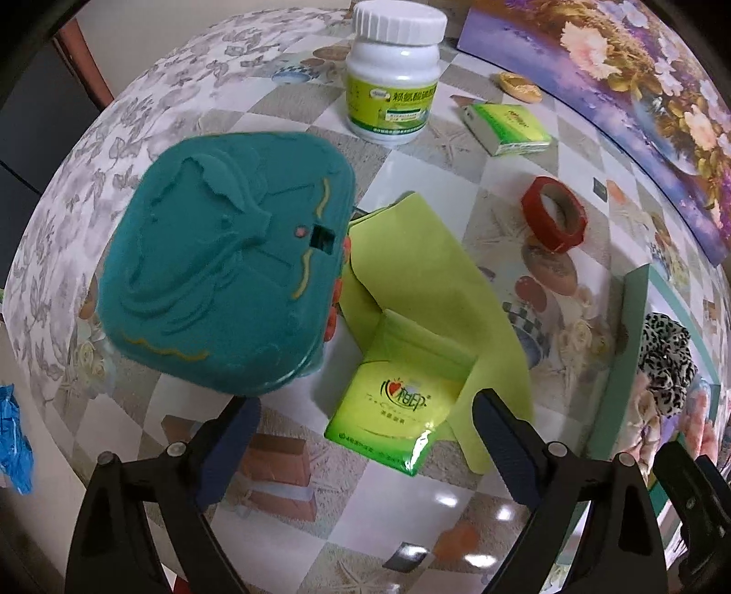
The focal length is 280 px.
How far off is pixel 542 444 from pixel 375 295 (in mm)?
105

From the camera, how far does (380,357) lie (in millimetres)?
116

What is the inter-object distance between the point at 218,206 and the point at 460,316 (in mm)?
124

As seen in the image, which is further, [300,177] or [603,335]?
[603,335]

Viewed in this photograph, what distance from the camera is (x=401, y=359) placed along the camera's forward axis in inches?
4.51

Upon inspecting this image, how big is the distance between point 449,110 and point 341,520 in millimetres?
305

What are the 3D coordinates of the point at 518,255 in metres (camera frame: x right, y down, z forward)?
(0.099, -0.038, 0.158)

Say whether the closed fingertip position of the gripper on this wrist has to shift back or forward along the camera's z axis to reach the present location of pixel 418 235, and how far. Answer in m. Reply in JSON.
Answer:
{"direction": "forward", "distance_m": 0.025}

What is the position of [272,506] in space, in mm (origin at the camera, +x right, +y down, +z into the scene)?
(-51, 107, 123)

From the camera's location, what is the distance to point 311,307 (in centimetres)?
6.3

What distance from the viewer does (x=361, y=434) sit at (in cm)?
11.2

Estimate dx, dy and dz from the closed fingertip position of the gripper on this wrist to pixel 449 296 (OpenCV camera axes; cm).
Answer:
(4.6, -4.4, 1.5)

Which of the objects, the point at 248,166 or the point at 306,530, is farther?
the point at 306,530

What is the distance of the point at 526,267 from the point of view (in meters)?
0.157

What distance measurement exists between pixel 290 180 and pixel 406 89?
11.4cm

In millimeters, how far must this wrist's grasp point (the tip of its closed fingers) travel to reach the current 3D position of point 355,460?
42

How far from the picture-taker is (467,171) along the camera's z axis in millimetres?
170

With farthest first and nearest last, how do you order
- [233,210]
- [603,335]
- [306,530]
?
[603,335] → [306,530] → [233,210]

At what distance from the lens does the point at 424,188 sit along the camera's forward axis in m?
0.165

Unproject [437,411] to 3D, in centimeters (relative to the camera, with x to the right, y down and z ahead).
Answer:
(3.1, 4.1, 11.1)

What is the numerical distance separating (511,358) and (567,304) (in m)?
0.064

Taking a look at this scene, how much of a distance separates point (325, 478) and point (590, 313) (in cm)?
20.3

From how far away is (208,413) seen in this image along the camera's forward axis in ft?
0.437

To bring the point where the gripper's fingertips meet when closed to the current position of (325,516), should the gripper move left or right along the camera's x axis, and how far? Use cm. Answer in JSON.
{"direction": "left", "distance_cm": 2.1}

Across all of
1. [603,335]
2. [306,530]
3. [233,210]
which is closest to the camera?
[233,210]

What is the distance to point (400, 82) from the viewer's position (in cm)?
11.4

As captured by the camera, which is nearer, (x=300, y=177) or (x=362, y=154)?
(x=300, y=177)
